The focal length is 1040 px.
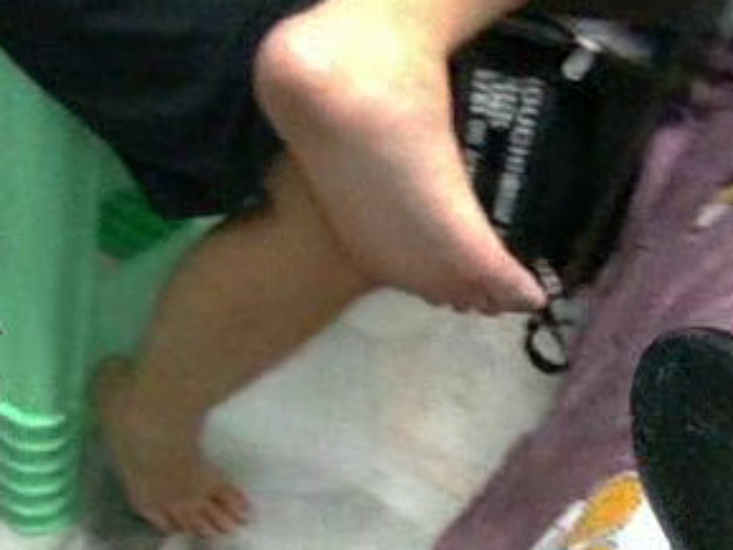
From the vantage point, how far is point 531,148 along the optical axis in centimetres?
129.5

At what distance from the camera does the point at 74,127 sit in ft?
2.574

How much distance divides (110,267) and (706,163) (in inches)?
25.99

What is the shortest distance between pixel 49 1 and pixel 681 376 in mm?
649

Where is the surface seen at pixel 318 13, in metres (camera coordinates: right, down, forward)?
(-0.030, -0.152, 0.607)

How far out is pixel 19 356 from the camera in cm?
89.8

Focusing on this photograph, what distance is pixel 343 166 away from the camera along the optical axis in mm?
610

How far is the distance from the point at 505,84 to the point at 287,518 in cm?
57.2

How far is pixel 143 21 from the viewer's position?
66.2 cm

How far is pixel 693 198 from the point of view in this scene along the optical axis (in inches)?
44.45

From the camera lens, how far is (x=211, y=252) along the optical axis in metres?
0.739

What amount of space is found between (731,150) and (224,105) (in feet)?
2.190

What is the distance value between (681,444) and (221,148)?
2.014 ft

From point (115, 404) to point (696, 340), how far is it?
82.7 centimetres

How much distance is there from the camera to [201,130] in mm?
687

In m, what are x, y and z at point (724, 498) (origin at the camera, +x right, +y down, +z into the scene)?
(0.030, 0.019, 0.091)

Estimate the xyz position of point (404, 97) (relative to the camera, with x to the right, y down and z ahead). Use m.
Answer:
(0.020, -0.102, 0.602)

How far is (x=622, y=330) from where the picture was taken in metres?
1.044
